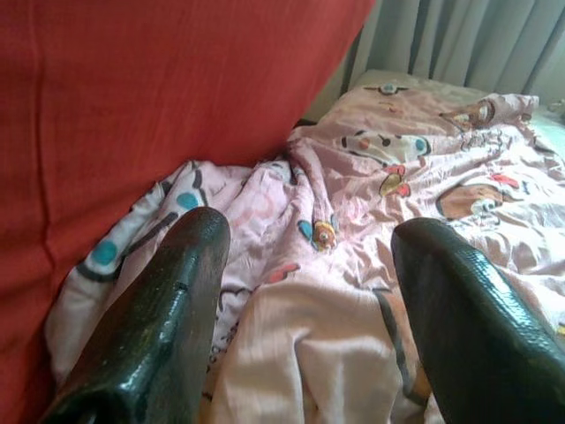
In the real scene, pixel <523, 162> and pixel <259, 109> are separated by 76 centimetres, point to point.
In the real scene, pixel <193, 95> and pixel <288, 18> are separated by 15 centimetres, point to point.
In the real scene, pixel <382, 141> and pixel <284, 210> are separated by 43 centimetres, point to point.
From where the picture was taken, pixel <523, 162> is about 92 centimetres away.
